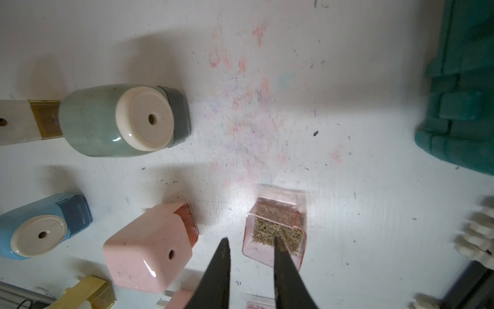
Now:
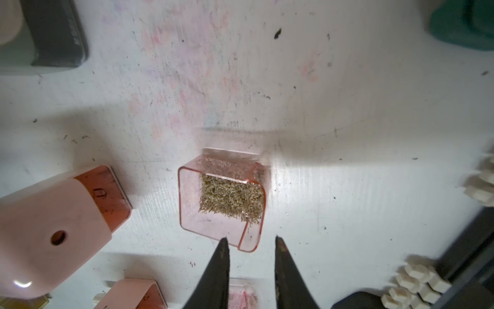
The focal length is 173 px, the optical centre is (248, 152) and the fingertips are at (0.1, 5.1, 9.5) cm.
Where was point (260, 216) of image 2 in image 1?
[297, 250]
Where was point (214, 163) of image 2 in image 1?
[266, 209]
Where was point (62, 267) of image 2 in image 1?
[172, 275]
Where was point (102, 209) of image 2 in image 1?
[189, 236]
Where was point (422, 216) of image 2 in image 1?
[424, 262]
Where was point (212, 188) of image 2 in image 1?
[264, 226]
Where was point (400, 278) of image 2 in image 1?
out of view
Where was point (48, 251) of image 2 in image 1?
[168, 263]
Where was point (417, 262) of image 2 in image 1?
[424, 300]
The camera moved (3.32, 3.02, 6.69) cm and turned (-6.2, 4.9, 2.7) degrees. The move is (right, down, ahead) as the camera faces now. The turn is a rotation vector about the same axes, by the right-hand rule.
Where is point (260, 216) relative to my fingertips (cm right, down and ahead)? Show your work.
In image 1: (297, 250)
Lens distortion: small
Corrected for the turn = (297, 250) rotated by (6.2, -4.9, -2.7) degrees = (283, 223)
Disparity in x = 283 - 260 = 23 px
Pixels from centre = 283 - 248 = 35 px
Depth = (focal length · move right - pixels from centre · move ahead) / disparity = (173 · 3.32 - 35 · 6.69) / 23 = (574.36 - 234.15) / 23 = 340.21 / 23 = 14.8 cm
Right of the camera ≈ 1.0 cm
Down from the camera ≈ 5.1 cm
Offset = (right, down, depth) - fingertips = (1.0, 5.1, 14.8) - (0.1, 5.1, 9.5) = (0.9, 0.0, 5.3) cm
If I closed now, would that point be between the fingertips? no
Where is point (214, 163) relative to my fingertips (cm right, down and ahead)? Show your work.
In image 1: (266, 209)
Lens distortion: small
Corrected for the turn = (266, 209) rotated by (6.2, -4.9, -2.7) degrees = (253, 188)
Disparity in x = 253 - 214 = 39 px
Pixels from centre = 253 - 248 = 5 px
Depth = (focal length · move right - pixels from centre · move ahead) / disparity = (173 · 3.32 - 5 · 6.69) / 39 = (574.36 - 33.45) / 39 = 540.91 / 39 = 13.9 cm
Right of the camera = (x - centre x) · depth / focal length = (214 - 248) · 13.9 / 173 = -2.7 cm
Down from the camera = (y - centre y) · depth / focal length = (163 - 152) · 13.9 / 173 = 0.9 cm
Offset = (right, down, depth) - fingertips = (-2.7, 0.9, 13.9) - (0.1, 5.1, 9.5) = (-2.8, -4.2, 4.4) cm
If I closed now, would that point be between the fingertips? no
